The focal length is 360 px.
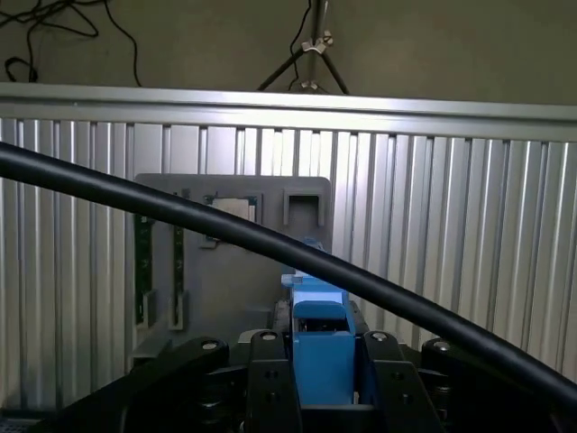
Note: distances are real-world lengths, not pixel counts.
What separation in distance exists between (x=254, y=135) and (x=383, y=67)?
3.317 feet

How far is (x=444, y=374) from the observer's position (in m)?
0.10

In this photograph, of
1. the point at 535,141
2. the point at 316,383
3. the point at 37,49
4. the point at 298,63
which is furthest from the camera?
the point at 37,49

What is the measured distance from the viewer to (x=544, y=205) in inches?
14.77

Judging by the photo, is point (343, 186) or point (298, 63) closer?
point (343, 186)

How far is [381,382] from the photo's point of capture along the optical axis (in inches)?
3.33

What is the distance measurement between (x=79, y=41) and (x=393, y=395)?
149.9 cm

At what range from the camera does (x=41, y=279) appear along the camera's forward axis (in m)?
0.39

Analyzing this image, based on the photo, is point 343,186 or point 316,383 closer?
point 316,383

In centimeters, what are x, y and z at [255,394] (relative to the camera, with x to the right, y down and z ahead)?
(-0.7, 3.9, 7.9)

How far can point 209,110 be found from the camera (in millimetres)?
374

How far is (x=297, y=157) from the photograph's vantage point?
14.74 inches

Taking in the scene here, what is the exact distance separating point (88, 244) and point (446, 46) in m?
1.29

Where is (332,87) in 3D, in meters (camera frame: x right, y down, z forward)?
(0.140, -0.423, 1.130)

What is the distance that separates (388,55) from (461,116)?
3.179 ft

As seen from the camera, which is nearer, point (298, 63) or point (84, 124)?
point (84, 124)

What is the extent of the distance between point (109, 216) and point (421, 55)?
119.3 cm

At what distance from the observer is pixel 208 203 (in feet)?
1.17

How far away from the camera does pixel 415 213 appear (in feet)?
1.23

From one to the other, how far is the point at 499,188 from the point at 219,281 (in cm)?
31.3

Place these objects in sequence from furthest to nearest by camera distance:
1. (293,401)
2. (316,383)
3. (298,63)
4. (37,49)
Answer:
(37,49) → (298,63) → (316,383) → (293,401)

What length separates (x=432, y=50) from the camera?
1209mm

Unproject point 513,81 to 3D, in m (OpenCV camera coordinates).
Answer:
(0.775, -0.478, 1.208)
